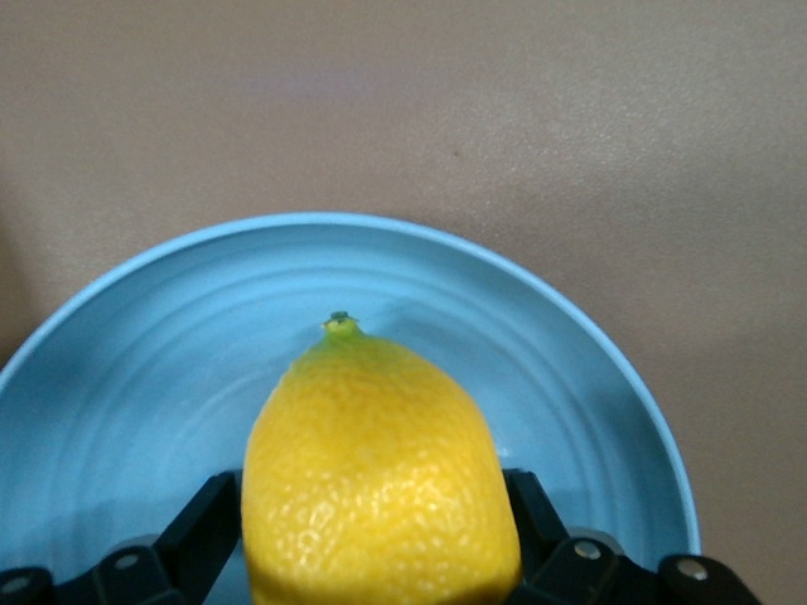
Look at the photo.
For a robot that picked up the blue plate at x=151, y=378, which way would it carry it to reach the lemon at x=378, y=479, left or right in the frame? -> right
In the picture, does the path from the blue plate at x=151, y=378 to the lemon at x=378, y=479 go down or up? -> down
